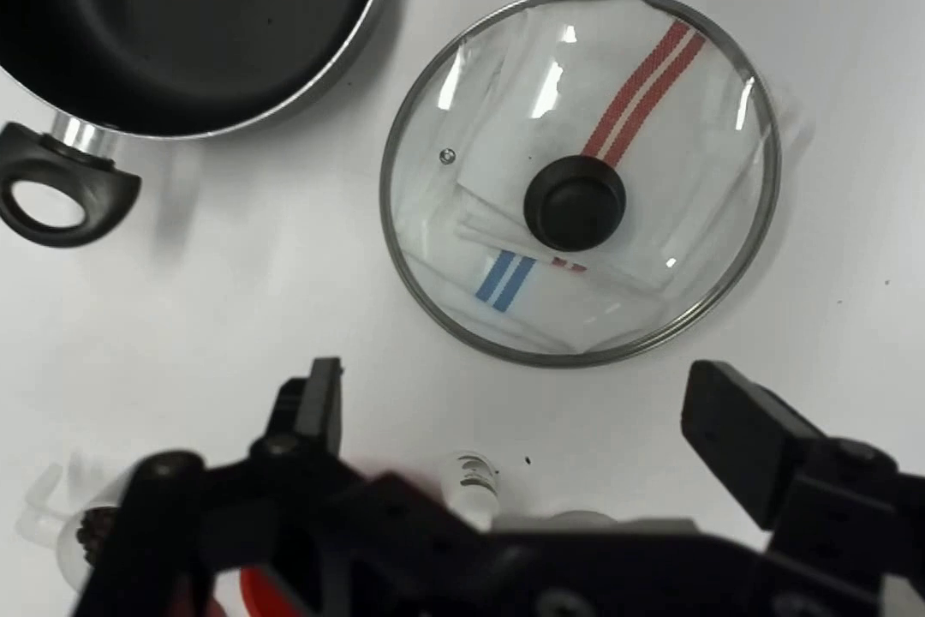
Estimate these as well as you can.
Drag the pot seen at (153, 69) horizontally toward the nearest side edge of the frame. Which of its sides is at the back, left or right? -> Right.
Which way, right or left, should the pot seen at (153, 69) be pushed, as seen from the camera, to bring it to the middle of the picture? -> Right.
